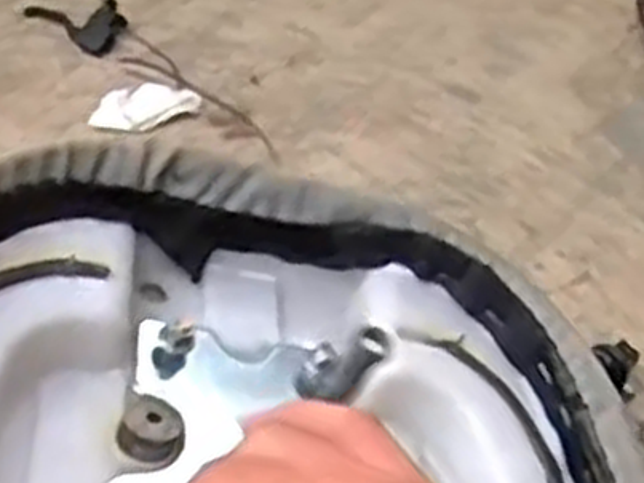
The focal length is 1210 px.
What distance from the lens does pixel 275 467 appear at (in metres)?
0.347

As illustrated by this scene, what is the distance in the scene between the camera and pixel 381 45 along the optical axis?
1.390m

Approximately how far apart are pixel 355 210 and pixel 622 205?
777mm

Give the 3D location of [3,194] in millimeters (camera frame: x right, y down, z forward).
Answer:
(-106, -16, 417)

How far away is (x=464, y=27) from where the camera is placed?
139.9cm

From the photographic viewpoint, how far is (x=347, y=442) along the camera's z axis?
0.368m

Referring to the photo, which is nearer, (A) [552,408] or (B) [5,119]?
(A) [552,408]

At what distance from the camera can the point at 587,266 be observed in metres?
1.140

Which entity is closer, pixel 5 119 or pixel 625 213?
pixel 625 213

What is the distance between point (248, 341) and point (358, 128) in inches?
33.08

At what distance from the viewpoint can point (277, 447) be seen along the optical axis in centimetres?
35.7

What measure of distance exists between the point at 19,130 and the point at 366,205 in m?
0.944

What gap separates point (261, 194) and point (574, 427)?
14.7 cm

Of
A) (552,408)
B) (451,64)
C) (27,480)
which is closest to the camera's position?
(27,480)

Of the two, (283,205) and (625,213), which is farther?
(625,213)

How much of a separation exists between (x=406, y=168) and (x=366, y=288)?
772 millimetres

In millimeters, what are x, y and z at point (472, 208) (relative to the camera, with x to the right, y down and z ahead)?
(146, -32, 1174)

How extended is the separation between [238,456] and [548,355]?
0.531 ft

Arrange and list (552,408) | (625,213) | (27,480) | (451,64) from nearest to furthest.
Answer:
(27,480) → (552,408) → (625,213) → (451,64)

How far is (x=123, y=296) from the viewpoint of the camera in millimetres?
434

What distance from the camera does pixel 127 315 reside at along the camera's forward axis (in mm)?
431

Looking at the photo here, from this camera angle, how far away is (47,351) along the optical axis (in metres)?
0.408

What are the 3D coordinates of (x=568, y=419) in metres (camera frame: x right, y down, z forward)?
(0.092, 0.066, 0.453)
